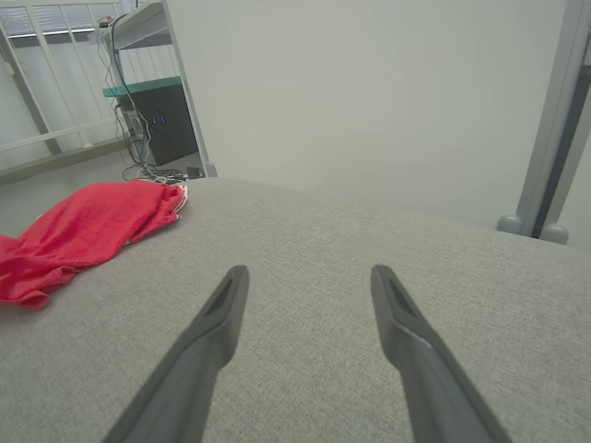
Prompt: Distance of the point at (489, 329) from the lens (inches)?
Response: 6.9

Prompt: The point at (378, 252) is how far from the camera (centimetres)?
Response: 26.5

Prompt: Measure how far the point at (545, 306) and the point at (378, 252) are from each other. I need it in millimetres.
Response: 122

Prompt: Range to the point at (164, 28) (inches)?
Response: 50.6

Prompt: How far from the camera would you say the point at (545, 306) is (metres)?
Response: 0.188

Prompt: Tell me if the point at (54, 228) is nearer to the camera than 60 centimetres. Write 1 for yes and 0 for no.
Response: 1

